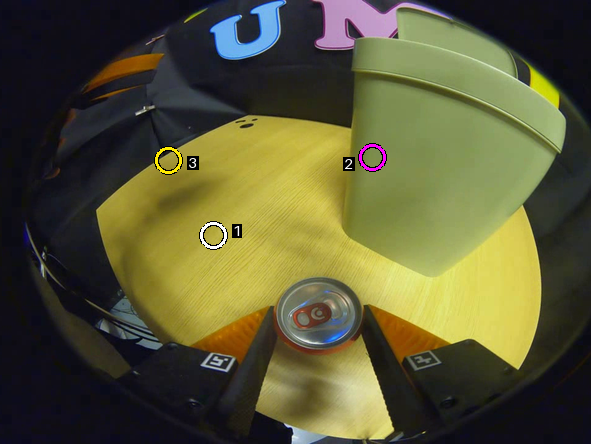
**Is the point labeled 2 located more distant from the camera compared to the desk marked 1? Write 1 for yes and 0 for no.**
0

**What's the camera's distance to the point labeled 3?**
Looking through the camera, the point labeled 3 is about 513mm away.

